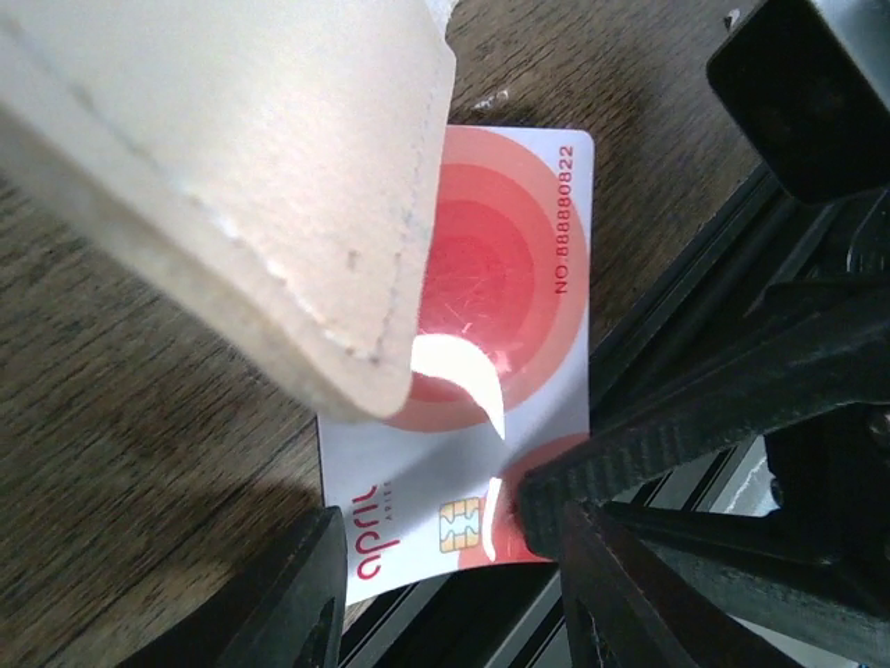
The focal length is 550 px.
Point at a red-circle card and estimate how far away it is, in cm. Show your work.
Location: (422, 483)
Edge pixels: (450, 570), (460, 126)
Span in the image = √((460 - 450)² + (570 - 126)²) = 444 px
Physical span ≈ 8.7 cm
Depth = focal length × physical span / span in the image = 550 × 8.7 / 444 = 10.8 cm
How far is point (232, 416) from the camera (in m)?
0.08
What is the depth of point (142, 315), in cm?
7.1
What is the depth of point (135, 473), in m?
0.07
